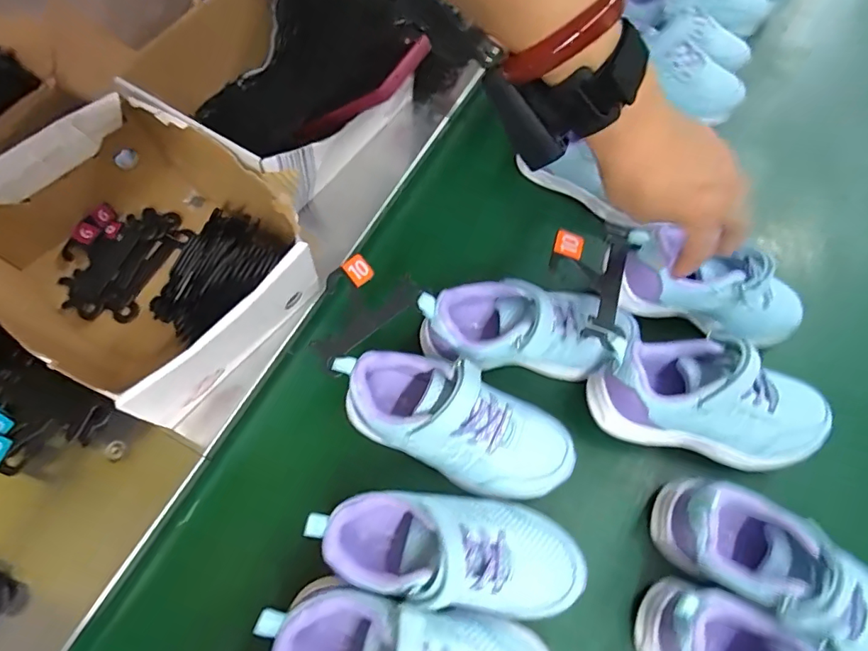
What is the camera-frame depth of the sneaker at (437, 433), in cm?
39.3
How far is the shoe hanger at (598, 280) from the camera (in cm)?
38.3
